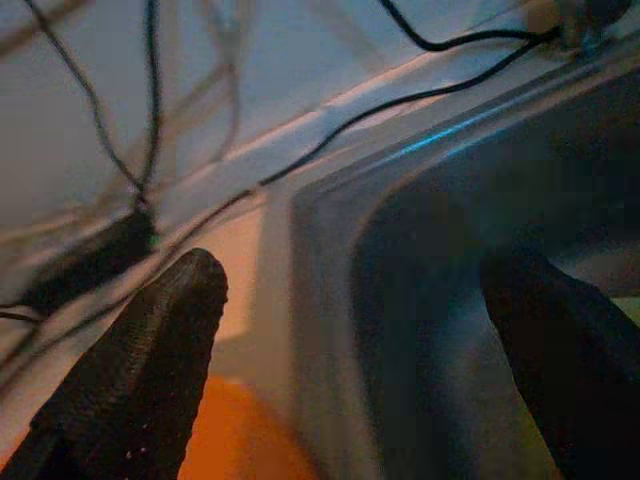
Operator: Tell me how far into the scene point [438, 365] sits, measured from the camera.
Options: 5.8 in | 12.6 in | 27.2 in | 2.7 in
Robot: 12.6 in
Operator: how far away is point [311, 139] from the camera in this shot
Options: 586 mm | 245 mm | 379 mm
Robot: 379 mm
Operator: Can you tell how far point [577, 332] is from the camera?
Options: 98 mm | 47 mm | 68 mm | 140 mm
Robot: 68 mm
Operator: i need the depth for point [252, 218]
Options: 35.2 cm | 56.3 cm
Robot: 35.2 cm
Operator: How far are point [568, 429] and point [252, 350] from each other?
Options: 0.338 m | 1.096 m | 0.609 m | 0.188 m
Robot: 0.188 m
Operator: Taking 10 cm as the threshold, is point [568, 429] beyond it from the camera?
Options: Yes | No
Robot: No
